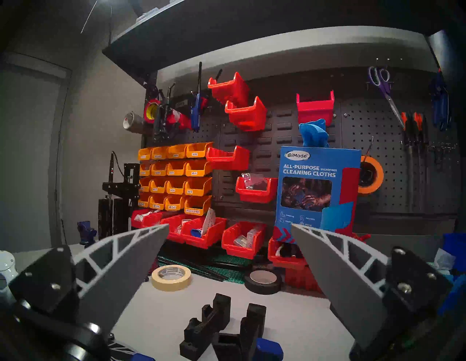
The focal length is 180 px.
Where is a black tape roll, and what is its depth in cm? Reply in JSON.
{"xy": [259, 281], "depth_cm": 48.0}
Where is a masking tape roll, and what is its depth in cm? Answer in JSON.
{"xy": [170, 282], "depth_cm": 45.1}
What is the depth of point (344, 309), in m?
0.058
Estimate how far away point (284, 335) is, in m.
0.303
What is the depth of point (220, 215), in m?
0.737
